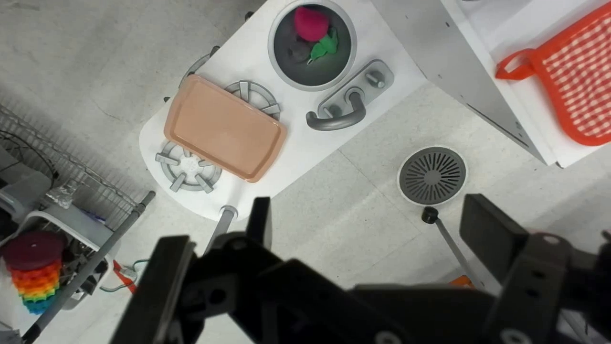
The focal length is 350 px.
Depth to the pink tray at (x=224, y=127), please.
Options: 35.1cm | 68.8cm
68.8cm
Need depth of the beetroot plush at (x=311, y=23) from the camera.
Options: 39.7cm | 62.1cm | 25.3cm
62.1cm
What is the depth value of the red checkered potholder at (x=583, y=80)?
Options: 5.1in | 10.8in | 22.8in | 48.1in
10.8in
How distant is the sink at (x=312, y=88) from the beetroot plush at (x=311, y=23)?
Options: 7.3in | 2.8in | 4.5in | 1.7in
4.5in
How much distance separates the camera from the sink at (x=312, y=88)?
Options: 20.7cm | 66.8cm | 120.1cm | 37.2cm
66.8cm
